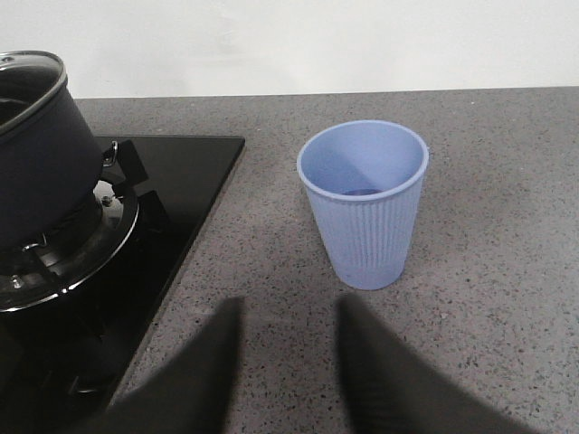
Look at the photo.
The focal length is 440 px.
Input: How far does pixel 122,28 lie from the point of view of this shot? Use cm. Roughly is fine.
Output: 55
Input: At what distance from the camera does pixel 498,29 appear? Use cm. Roughly is fine.
Output: 46
Input: Determine whether pixel 242,99 or pixel 344,283 is closer to the camera.
Output: pixel 344,283
Input: What's farther from the viewpoint: pixel 390,240 or pixel 235,362?
Output: pixel 390,240
